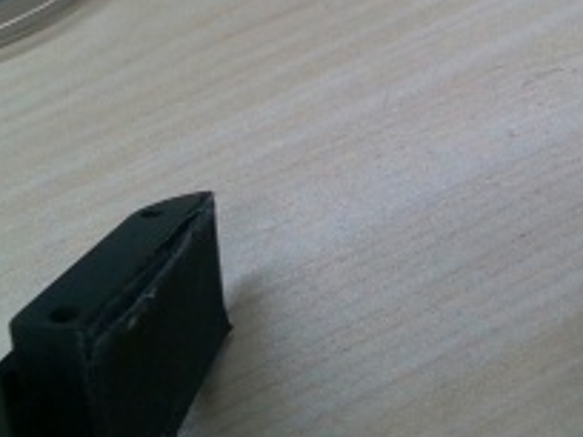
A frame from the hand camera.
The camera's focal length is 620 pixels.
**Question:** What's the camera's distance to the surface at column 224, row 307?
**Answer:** 10.7 cm.

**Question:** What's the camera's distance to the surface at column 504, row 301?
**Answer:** 9.9 cm.

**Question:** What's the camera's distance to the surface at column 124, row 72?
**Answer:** 13.5 cm.

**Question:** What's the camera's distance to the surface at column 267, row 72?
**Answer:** 12.9 cm.

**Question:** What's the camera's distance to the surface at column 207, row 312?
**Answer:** 9.0 cm.

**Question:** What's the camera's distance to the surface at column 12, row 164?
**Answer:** 12.9 cm.

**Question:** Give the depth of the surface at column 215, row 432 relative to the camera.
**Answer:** 9.9 cm.

